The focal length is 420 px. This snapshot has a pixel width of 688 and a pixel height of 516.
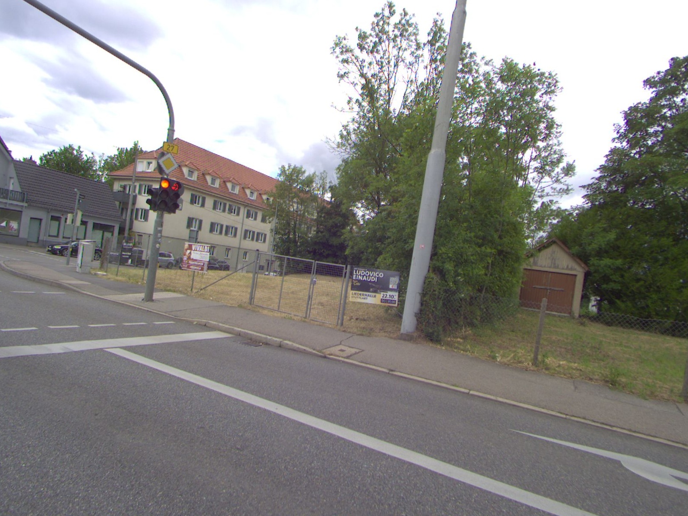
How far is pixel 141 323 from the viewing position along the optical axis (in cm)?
825

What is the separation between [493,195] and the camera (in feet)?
44.4

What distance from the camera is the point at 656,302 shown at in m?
20.2

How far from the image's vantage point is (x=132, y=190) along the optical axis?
43.5m

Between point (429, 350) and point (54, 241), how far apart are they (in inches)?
1594

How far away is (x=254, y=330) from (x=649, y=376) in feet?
25.9

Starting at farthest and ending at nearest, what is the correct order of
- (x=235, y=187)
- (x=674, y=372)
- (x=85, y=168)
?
(x=235, y=187) > (x=85, y=168) > (x=674, y=372)

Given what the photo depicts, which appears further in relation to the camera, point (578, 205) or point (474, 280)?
point (578, 205)

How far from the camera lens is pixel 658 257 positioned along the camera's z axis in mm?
20374

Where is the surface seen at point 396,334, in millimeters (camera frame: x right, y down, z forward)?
(1192, 1694, 9763)

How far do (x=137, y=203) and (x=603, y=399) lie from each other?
2047 inches

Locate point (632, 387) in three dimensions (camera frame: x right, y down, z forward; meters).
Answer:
(5.05, 2.19, 7.68)

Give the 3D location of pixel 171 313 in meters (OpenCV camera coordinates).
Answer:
(-4.20, 1.29, 10.10)

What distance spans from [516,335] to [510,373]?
4.95 metres

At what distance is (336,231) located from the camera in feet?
155

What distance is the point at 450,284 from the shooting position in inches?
389

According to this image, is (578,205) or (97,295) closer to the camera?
(97,295)

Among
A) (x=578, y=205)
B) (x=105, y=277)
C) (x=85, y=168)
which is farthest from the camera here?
(x=85, y=168)

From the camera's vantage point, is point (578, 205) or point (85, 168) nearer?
point (578, 205)

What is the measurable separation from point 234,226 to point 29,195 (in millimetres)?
25418

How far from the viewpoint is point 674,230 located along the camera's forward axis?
20.7m

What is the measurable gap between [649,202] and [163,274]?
24.1 meters

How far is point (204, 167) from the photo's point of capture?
55.3 metres
